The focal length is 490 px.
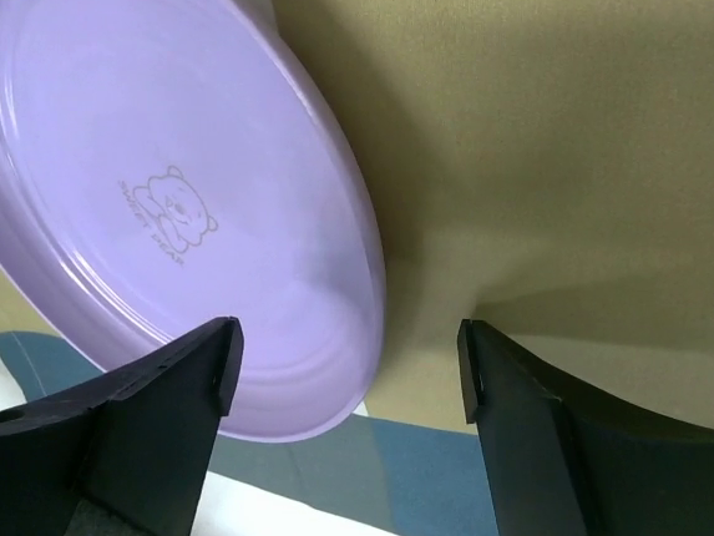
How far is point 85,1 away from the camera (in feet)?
0.482

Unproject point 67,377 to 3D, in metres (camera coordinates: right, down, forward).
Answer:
(-0.189, 0.071, 0.320)

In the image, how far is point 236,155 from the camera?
15.7 cm

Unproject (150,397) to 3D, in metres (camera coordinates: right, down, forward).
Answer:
(-0.040, 0.025, 0.096)

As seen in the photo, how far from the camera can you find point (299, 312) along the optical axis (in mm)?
186

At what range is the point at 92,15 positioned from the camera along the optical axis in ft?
0.489

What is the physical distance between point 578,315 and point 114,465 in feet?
0.387

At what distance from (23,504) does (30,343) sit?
309mm

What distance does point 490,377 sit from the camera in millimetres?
120

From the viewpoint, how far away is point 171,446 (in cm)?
10.6

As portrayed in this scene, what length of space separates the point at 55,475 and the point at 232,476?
0.253m

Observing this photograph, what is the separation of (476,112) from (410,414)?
119 mm

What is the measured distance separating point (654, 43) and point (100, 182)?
7.51 inches

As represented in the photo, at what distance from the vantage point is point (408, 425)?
0.639 ft

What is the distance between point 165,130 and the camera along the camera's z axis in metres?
0.165

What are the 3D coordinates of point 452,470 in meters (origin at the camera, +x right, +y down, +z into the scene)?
(0.039, 0.083, 0.198)

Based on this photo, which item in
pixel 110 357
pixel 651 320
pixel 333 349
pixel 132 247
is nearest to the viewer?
pixel 651 320

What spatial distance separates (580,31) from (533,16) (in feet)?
0.033

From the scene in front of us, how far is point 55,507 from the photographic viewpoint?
68 mm

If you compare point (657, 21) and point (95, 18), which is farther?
point (95, 18)

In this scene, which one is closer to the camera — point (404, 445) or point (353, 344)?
point (353, 344)

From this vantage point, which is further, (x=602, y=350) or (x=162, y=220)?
(x=162, y=220)

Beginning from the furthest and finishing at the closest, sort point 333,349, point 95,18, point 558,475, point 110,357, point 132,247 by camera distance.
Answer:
1. point 110,357
2. point 132,247
3. point 333,349
4. point 95,18
5. point 558,475
